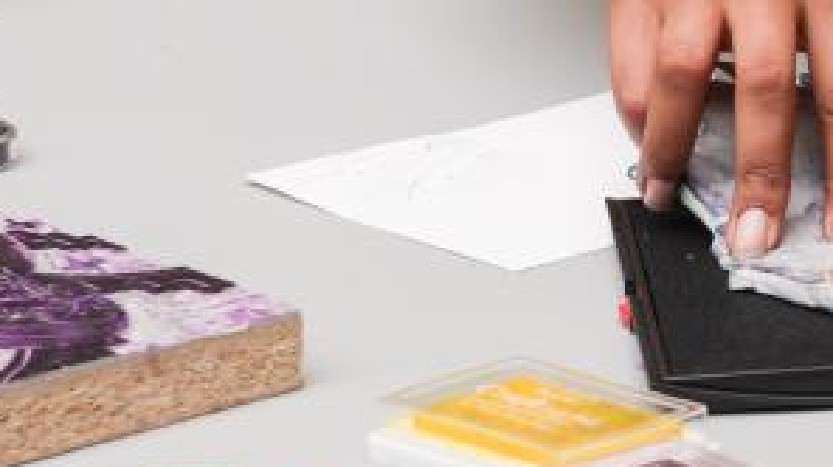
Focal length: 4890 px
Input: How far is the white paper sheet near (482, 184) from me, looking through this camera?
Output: 5.5 ft
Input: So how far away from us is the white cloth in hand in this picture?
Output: 5.2 ft
